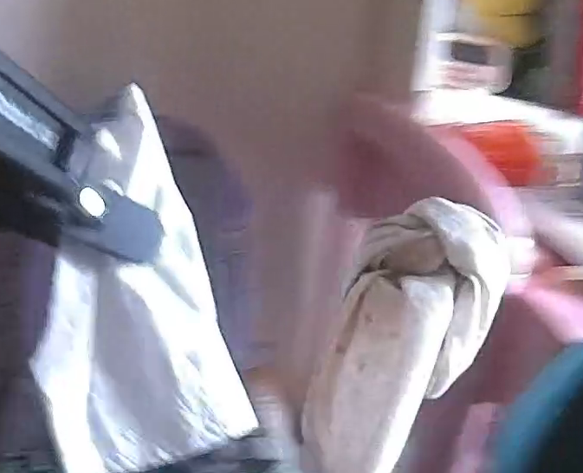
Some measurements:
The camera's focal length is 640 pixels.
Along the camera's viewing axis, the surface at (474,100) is 24.2 inches out.
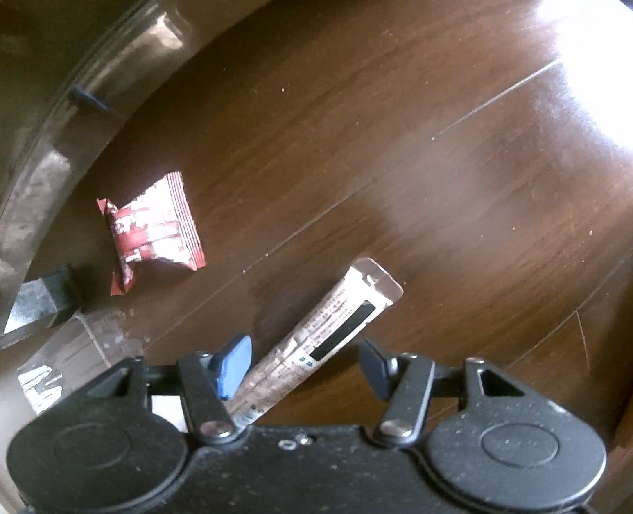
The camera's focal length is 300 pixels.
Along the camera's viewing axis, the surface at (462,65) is 5.3 inches out.
